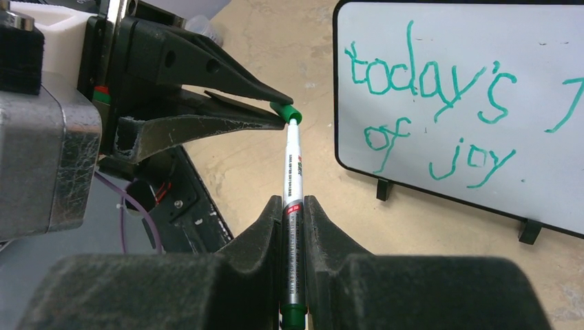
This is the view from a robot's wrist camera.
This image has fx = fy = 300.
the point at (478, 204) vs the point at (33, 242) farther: point at (33, 242)
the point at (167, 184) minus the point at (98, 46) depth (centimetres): 41
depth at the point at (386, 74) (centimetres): 30
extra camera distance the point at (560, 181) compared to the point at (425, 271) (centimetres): 24
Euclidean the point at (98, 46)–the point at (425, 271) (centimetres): 14
